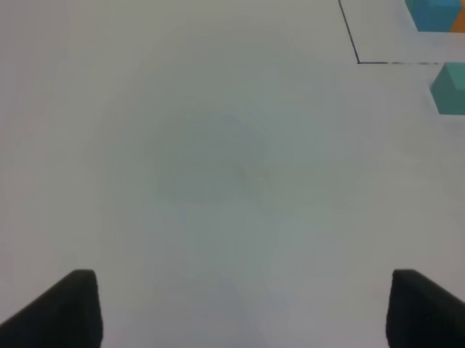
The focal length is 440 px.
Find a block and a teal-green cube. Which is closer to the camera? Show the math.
Block: pixel (431, 14), depth ≈ 55.5 cm
Teal-green cube: pixel (447, 88), depth ≈ 47.9 cm
Comparison: 47.9 < 55.5
Closer: teal-green cube
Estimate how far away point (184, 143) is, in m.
0.435
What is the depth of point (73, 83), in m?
0.469
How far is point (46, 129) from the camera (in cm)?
43.2
